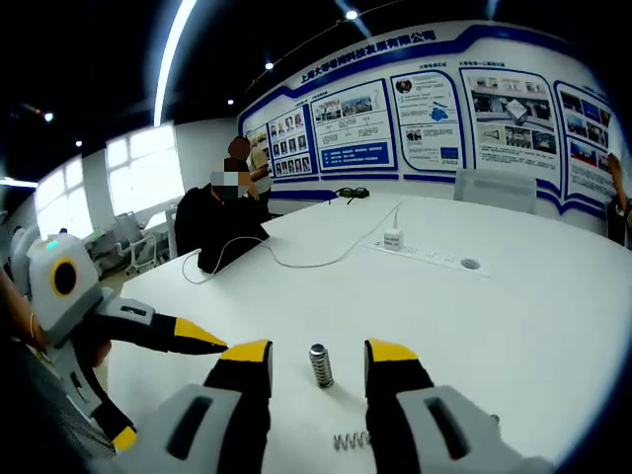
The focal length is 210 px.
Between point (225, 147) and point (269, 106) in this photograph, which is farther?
point (225, 147)

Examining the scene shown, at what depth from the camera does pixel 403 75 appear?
146.7cm

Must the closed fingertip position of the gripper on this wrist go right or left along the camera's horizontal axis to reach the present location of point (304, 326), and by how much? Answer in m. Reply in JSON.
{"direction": "left", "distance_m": 0.023}

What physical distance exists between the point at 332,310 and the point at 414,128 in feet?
6.930

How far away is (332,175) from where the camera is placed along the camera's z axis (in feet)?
9.005

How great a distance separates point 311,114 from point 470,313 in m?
3.019

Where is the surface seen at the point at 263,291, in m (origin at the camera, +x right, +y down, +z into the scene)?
(-0.098, 0.083, 0.344)

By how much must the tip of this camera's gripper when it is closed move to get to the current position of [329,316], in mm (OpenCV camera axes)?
(9, 36, 142)

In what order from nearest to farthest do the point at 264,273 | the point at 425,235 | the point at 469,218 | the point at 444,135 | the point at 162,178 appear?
the point at 264,273
the point at 425,235
the point at 469,218
the point at 444,135
the point at 162,178

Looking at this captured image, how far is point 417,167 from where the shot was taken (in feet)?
6.135

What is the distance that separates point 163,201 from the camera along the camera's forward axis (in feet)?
11.029

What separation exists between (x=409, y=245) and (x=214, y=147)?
4.825 metres

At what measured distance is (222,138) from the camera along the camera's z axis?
395.7cm

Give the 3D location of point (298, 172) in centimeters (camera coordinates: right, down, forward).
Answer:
(-33.5, -115.4, 319.1)

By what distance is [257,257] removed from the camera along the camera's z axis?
1.599 feet

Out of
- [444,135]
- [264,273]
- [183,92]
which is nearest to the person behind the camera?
[264,273]

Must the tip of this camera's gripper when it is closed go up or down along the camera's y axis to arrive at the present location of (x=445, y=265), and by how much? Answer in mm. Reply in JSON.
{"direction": "up", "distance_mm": 23}

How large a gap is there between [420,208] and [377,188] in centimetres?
174.5

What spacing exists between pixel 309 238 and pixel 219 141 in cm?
467.1

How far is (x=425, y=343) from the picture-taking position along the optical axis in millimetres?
194

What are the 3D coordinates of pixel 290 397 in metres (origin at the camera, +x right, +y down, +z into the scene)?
(-0.028, 0.148, 0.159)

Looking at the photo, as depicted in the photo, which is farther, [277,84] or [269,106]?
[269,106]

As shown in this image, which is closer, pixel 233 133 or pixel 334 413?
pixel 334 413

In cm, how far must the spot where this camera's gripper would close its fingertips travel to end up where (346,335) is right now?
11.9

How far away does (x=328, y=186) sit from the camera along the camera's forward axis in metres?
2.867

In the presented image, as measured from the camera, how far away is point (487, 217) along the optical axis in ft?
1.758

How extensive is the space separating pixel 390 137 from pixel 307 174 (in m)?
1.483
